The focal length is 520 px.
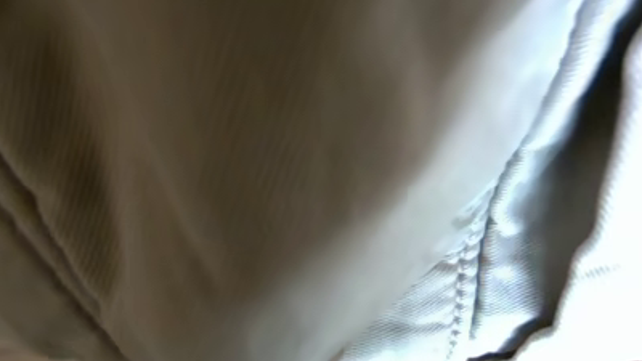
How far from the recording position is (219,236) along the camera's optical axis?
0.074m

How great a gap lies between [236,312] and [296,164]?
2.3cm

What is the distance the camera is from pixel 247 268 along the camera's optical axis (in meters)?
0.075

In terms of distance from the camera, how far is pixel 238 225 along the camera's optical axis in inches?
2.91

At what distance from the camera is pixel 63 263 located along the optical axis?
0.086 metres

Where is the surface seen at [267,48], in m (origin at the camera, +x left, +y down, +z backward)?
(0.007, -0.017, -0.069)

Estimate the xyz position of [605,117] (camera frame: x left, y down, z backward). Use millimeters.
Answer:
(-53, -12, -107)

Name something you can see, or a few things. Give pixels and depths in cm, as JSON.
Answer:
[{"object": "cloth", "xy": [222, 170], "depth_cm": 7.2}]

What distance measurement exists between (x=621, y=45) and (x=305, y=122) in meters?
0.061

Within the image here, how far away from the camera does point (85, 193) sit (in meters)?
0.082

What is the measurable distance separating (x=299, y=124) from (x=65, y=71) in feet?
0.121

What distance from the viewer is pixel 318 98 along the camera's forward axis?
0.072 meters

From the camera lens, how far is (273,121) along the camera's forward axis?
2.80 inches

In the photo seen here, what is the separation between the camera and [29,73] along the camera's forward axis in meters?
0.076
